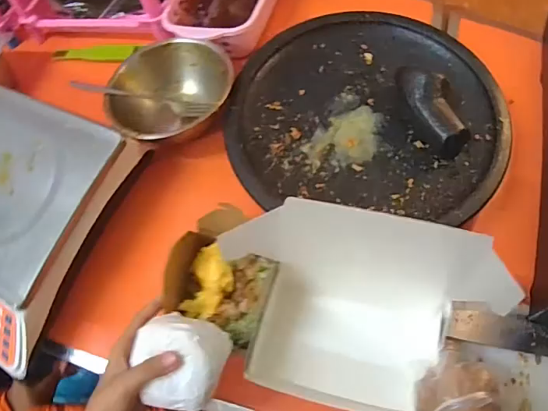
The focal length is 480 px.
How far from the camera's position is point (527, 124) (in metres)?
0.59

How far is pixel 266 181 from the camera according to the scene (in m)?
0.56

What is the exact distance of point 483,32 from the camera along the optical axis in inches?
26.83

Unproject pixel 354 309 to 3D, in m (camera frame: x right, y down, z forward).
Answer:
(0.078, 0.100, 0.450)

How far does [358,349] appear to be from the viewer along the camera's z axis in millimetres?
451

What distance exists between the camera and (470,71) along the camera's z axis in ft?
1.92

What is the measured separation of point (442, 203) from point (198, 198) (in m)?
0.34

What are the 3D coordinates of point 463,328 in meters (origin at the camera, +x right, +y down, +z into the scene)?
(0.208, 0.132, 0.484)

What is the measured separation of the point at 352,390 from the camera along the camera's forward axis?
45.3 cm

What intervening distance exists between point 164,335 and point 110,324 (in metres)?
0.27

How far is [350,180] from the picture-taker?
0.56m

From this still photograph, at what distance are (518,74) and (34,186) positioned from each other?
0.68 meters

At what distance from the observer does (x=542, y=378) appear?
1.493ft

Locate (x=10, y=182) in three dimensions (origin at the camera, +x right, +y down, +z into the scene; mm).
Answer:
(-326, -36, 529)

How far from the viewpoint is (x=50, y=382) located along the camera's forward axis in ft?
2.78
